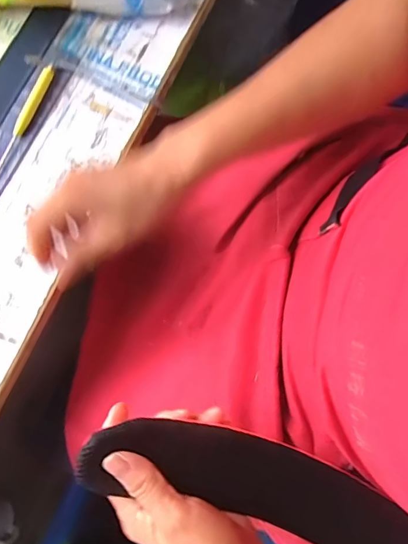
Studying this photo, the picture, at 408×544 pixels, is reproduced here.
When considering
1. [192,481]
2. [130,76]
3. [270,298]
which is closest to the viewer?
[192,481]

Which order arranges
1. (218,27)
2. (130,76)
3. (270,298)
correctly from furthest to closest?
1. (218,27)
2. (130,76)
3. (270,298)

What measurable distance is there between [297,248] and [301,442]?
0.168m

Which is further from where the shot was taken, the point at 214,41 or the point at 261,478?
the point at 214,41

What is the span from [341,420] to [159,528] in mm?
150

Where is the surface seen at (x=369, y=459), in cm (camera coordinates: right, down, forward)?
(12.1, 13.7, 31.7)

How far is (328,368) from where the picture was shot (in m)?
0.323

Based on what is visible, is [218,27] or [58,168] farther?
[218,27]

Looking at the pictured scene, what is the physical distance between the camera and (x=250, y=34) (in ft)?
2.461

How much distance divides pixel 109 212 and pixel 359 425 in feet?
0.781

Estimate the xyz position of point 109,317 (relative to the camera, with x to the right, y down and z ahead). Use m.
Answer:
(-0.105, 0.051, 0.481)

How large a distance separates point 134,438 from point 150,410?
6.35 inches

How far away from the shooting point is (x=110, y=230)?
32.4cm

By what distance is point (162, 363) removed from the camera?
0.472 meters

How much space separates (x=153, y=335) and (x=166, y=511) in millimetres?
225

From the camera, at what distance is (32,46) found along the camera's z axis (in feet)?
1.464

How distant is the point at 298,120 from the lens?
35.6cm

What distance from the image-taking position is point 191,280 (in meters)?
0.487

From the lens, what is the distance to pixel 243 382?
0.403 m

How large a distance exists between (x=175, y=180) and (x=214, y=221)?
15.6 cm

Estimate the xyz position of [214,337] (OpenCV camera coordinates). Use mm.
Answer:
(11, 71, 468)

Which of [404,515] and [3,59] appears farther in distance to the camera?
[3,59]

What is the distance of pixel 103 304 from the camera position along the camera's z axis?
0.484 meters
